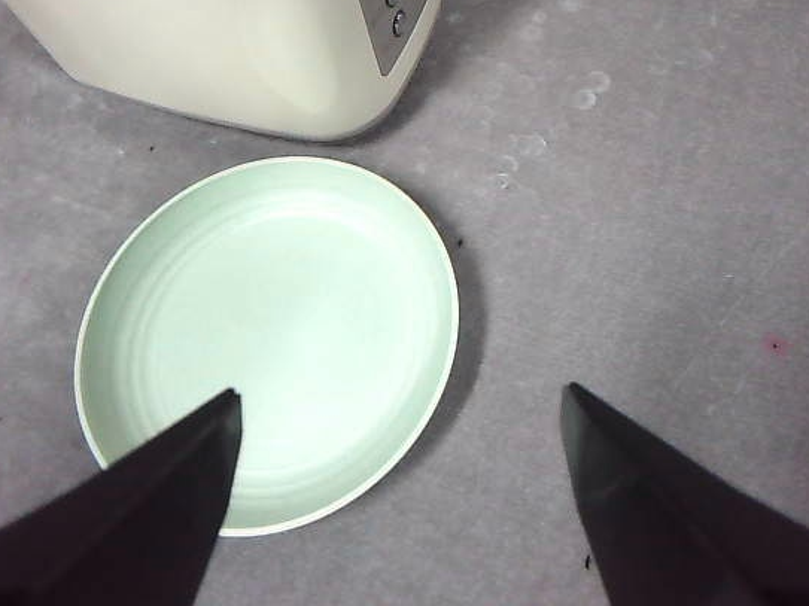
The gap between the jaw tips and the toaster is about 240 millimetres.
The gap between the jaw tips and the plate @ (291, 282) is about 256 millimetres.
